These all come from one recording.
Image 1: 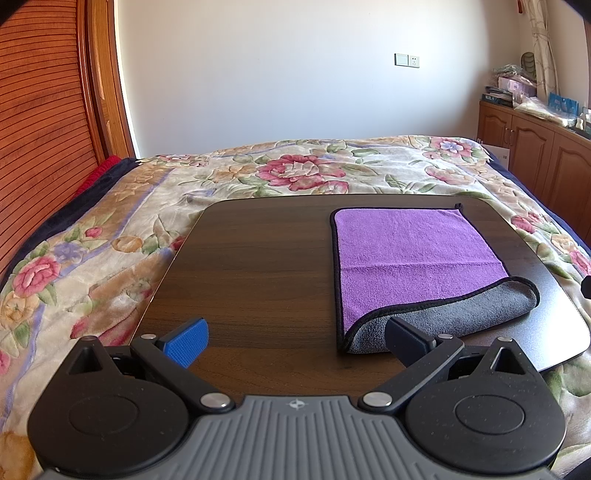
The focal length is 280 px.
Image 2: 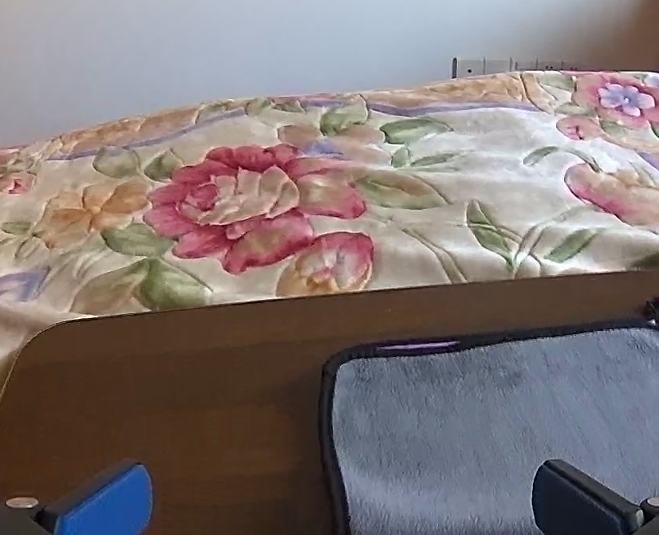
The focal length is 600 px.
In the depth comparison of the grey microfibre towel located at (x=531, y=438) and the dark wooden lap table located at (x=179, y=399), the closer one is the grey microfibre towel.
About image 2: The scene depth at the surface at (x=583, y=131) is 31.9 inches.
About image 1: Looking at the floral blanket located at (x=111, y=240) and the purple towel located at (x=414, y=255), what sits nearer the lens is the purple towel.
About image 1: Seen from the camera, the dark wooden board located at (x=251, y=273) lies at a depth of 15.6 inches.
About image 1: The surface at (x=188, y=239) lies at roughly 19.2 inches from the camera.
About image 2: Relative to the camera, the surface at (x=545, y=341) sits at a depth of 17.2 inches.
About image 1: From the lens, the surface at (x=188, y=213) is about 23.3 inches away.
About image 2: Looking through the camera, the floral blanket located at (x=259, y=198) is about 27.6 inches away.
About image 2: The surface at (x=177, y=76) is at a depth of 62.4 inches.
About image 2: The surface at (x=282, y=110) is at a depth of 34.8 inches.
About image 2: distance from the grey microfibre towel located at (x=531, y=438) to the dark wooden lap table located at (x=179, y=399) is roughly 9.9 inches
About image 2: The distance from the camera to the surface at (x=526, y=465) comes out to 13.5 inches.
